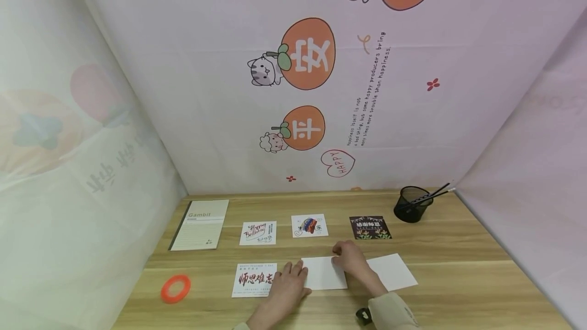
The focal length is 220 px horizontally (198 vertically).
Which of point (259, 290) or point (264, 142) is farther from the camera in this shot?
point (264, 142)

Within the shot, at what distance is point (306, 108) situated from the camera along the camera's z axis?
58.8 cm

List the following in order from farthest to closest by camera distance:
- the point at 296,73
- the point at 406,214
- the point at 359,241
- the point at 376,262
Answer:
the point at 406,214 > the point at 359,241 > the point at 376,262 > the point at 296,73

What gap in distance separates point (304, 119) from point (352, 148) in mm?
190

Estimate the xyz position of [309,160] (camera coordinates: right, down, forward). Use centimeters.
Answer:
(7.2, -1.5, 72.3)

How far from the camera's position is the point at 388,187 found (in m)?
0.816

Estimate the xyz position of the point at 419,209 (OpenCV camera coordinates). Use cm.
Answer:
(43.0, 16.2, 71.1)

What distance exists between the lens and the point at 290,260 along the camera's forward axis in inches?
23.91

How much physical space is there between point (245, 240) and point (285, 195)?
0.793 ft

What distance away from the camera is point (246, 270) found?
592mm

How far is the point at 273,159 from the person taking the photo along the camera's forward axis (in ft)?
2.352

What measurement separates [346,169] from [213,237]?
49.2 cm

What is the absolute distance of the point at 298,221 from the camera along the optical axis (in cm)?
71.5

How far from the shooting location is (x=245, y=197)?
825 mm

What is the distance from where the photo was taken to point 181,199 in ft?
2.715

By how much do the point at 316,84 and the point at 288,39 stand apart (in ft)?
0.408

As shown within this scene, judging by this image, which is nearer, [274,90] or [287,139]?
[274,90]

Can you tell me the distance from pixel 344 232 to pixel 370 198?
18.9 centimetres

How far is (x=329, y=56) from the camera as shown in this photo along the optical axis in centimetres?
48.7

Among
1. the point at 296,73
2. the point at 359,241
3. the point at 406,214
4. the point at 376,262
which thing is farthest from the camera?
the point at 406,214

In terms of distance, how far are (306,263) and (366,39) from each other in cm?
62.7

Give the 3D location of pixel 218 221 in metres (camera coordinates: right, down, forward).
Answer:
(-0.231, 0.214, 0.730)

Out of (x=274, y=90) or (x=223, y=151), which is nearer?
(x=274, y=90)
